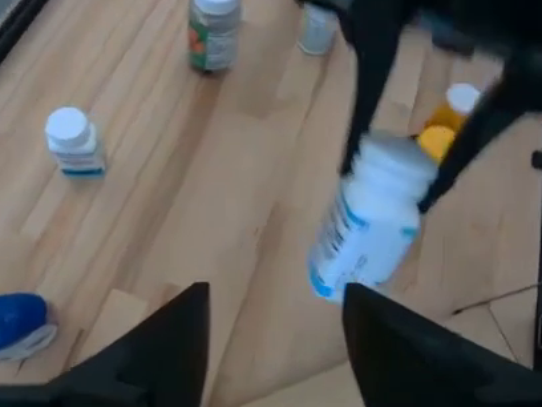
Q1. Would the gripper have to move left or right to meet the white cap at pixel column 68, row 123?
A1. Left.

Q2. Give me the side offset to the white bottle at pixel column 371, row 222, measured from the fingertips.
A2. Best guess: 5.2 cm to the right.

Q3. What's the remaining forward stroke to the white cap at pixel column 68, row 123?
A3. 34.4 cm.

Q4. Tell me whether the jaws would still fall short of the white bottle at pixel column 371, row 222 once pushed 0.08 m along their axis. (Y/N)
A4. Y

